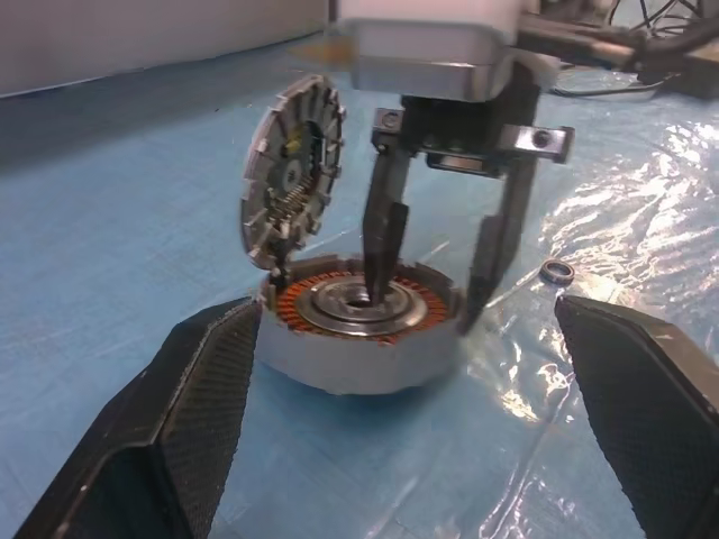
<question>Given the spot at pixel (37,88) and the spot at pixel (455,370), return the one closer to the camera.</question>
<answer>the spot at pixel (455,370)</answer>
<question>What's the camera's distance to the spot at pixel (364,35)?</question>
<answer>around 11 cm</answer>
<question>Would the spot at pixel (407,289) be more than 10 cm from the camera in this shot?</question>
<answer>yes</answer>
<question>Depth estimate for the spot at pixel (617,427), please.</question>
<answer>around 8 cm</answer>
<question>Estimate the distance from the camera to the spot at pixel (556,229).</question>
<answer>around 32 cm</answer>
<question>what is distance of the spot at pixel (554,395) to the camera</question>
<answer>around 20 cm</answer>
